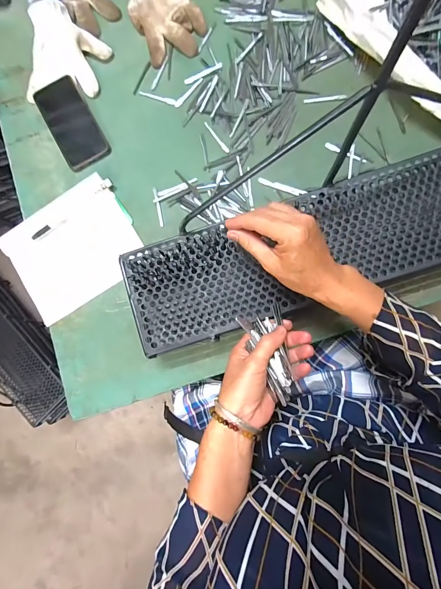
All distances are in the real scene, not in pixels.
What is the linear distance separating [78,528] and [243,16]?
150.2cm

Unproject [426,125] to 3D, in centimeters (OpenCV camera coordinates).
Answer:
(31.7, -26.0, 45.6)

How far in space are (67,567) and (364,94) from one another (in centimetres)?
149.5

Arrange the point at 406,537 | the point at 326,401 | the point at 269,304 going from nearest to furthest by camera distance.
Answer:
the point at 406,537 → the point at 269,304 → the point at 326,401

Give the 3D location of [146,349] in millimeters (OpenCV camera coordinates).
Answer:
(-96, 71, 383)

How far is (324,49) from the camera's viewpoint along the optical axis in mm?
495

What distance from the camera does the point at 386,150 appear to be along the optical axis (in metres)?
0.466

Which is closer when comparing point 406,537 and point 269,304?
point 406,537

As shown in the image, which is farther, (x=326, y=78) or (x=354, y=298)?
(x=326, y=78)

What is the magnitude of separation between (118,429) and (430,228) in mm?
1079

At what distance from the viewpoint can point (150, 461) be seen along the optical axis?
1047 millimetres

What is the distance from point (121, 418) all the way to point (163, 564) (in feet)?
2.698

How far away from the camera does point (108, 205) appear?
48.6cm

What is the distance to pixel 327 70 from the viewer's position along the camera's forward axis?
1.608 feet

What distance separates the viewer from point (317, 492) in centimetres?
25.8

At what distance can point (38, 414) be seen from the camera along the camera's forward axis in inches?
34.89

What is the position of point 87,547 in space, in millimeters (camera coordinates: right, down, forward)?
(-462, 875, 1031)

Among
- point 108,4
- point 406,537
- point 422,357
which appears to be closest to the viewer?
point 406,537

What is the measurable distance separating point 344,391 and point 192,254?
289 millimetres

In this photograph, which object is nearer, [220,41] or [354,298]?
[354,298]

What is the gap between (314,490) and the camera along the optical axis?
0.262 meters

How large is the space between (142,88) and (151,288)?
0.376m

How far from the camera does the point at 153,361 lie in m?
0.448
